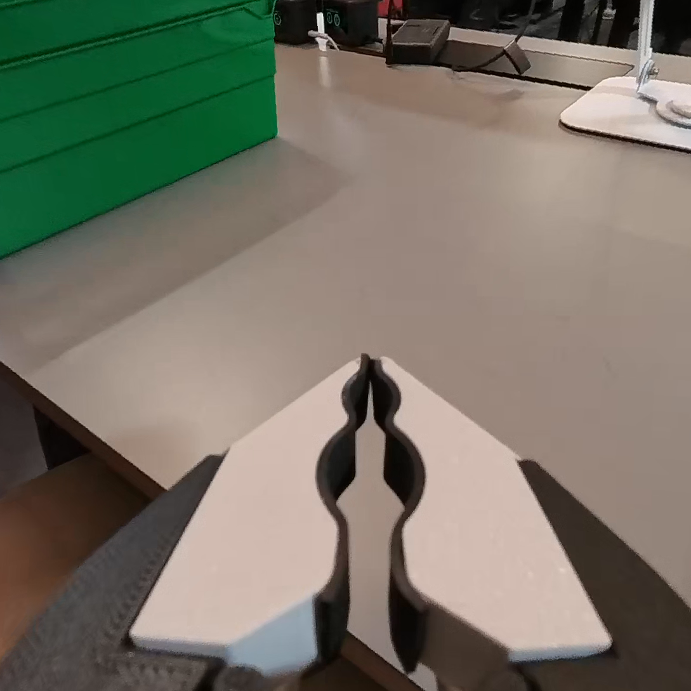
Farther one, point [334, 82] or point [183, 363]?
point [334, 82]

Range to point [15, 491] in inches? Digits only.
15.0

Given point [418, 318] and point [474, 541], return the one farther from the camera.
point [418, 318]

